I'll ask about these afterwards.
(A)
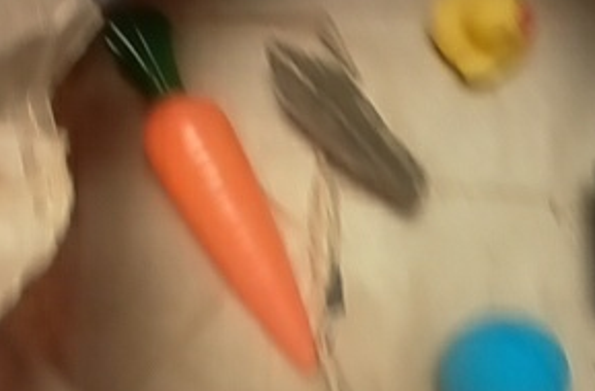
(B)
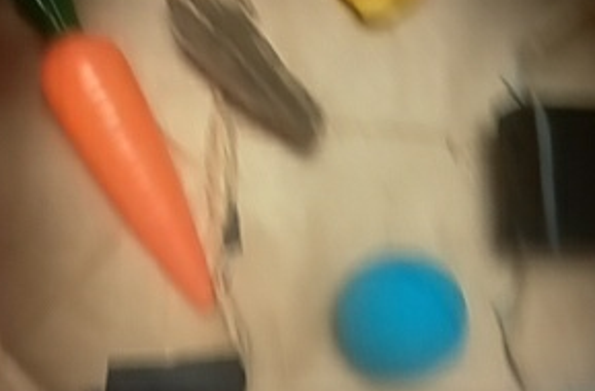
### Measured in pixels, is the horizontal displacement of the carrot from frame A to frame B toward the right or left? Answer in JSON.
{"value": "left"}

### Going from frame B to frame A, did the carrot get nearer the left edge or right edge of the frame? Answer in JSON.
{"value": "right edge"}

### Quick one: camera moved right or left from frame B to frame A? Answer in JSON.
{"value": "left"}

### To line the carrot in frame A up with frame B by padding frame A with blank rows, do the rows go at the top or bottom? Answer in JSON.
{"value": "bottom"}

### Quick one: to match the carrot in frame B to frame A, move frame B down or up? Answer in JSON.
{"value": "down"}

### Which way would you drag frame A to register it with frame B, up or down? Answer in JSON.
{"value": "up"}

